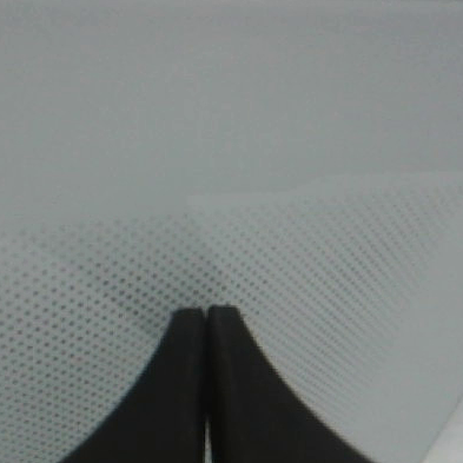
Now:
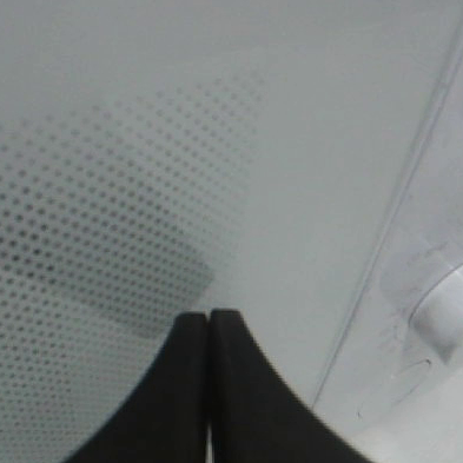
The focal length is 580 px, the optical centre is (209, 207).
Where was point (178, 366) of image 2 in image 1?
on the gripper
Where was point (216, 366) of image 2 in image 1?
on the gripper
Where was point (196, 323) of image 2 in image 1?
on the gripper
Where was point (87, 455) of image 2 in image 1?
on the gripper
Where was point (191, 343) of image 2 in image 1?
on the gripper
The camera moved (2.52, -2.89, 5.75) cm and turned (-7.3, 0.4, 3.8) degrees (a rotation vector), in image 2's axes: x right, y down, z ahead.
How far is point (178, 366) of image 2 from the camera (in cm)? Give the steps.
In image 1: it moves with the camera, so can't triangulate
Depth by eye ≈ 9.3 cm
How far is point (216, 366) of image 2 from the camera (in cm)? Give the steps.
In image 1: it moves with the camera, so can't triangulate
Depth by eye ≈ 9.4 cm
